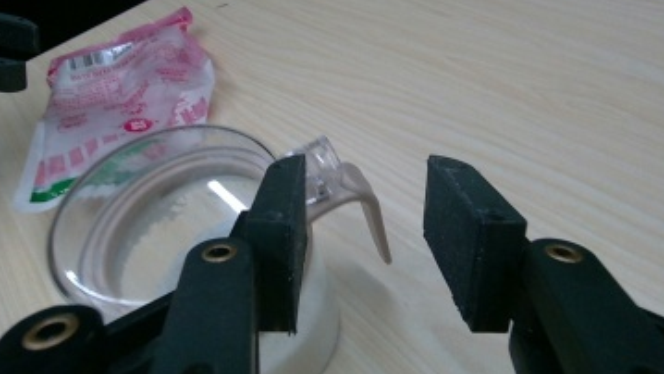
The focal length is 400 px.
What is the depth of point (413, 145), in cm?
27.6
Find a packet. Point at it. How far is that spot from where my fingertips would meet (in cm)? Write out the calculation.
Where the fingertips would meet: pixel (364, 186), depth ≈ 11.2 cm
Packet: pixel (132, 84), depth ≈ 32.8 cm
Forward = object depth - fingertip depth = 32.8 - 11.2 = 21.6 cm
Right of the fingertips ≈ -17.3 cm
Down from the fingertips ≈ -7.1 cm
Distance = sqrt(forward^2 + right^2 + down^2) = sqrt(21.6^2 + (-17.3)^2 + (-7.1)^2) = 28.6 cm
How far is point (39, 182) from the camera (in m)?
0.25
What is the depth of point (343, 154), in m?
0.28
